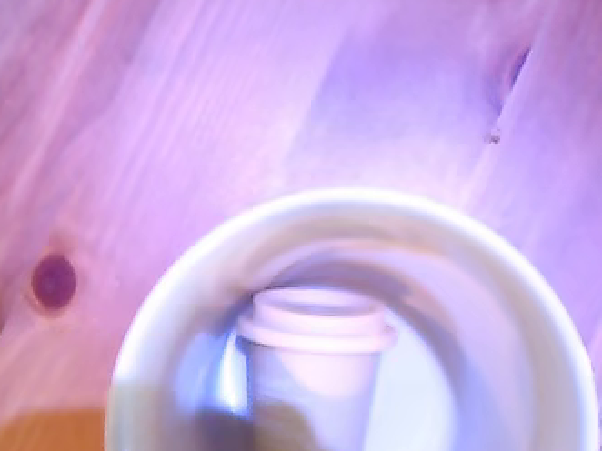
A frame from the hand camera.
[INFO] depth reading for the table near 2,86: 22.4 centimetres
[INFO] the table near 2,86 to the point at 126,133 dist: 3.5 centimetres
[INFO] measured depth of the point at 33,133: 22.2 centimetres
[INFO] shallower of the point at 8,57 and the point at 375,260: the point at 375,260
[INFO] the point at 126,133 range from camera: 22.2 centimetres
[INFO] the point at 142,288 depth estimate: 21.7 centimetres
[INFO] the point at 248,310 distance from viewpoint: 17.7 centimetres
